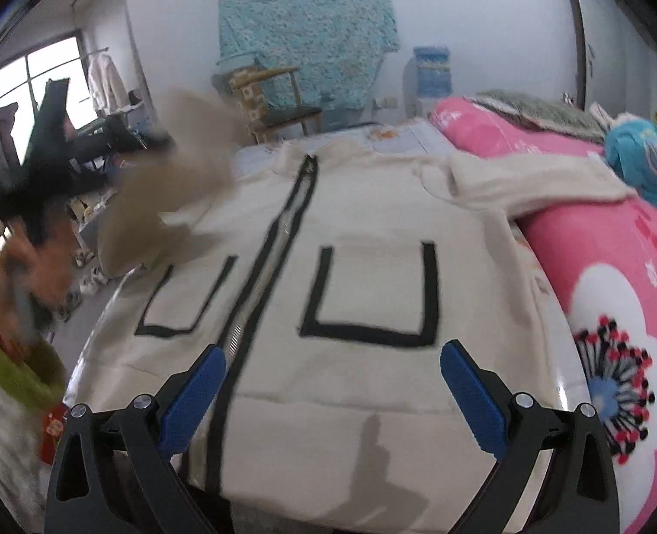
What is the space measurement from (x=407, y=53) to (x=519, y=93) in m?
1.360

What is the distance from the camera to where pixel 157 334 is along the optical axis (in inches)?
9.58

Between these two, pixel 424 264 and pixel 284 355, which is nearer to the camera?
pixel 284 355

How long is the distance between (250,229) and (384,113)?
1879 millimetres

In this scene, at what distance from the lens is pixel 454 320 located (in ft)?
0.648

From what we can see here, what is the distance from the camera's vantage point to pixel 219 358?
0.100 metres

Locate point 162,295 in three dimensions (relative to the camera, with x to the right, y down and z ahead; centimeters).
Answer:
(-20.8, 3.5, 28.7)

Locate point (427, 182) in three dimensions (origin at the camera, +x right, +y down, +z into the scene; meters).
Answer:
(0.136, -0.117, 0.335)

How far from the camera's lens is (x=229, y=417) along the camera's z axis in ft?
0.543

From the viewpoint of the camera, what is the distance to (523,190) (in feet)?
0.810

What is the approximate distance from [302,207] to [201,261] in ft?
0.509

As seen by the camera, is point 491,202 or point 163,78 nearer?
point 491,202

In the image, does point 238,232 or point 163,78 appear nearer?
point 238,232

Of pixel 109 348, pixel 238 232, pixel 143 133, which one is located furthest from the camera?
pixel 238 232

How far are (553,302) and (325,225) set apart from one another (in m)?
0.262

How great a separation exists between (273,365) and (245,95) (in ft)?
6.425

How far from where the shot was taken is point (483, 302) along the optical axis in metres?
0.199

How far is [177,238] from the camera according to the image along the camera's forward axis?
0.382 m

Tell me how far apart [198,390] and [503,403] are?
10.2 cm

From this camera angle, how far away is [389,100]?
169.1 centimetres

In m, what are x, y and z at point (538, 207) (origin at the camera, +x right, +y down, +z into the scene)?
(0.247, -0.072, 0.236)

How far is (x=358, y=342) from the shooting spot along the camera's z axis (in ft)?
0.662

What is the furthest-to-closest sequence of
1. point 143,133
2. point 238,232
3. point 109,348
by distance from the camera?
point 238,232 > point 109,348 > point 143,133
